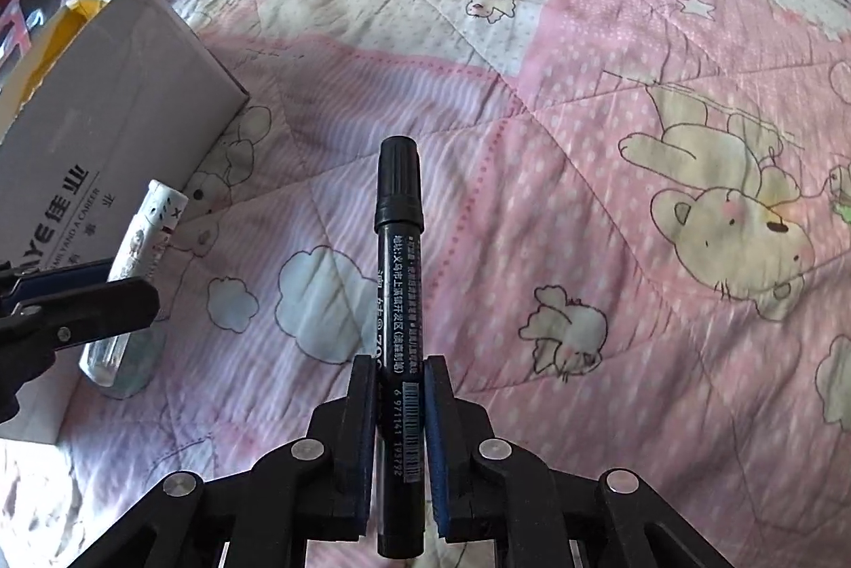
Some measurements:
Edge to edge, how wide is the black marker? Somewhere near 1.3 cm.
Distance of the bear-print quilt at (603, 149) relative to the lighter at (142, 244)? Around 19.7 cm, point to point.
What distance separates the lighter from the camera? 13.2 cm.
